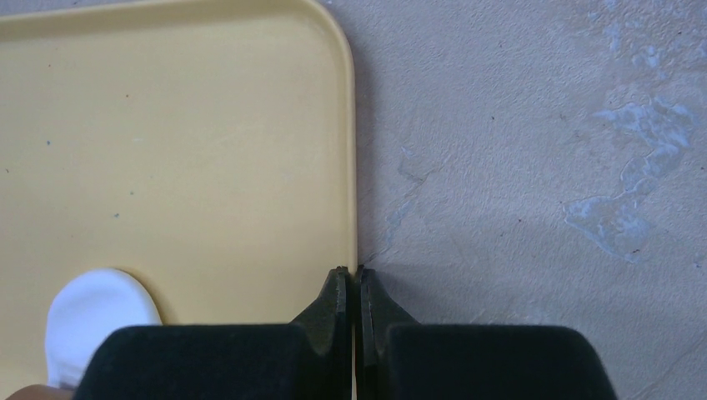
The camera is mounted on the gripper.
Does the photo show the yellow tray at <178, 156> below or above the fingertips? Above.
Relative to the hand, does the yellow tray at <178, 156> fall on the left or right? Left.
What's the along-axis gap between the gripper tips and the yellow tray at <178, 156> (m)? 0.045 meters.
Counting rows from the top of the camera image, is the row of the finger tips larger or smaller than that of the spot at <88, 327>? Smaller.
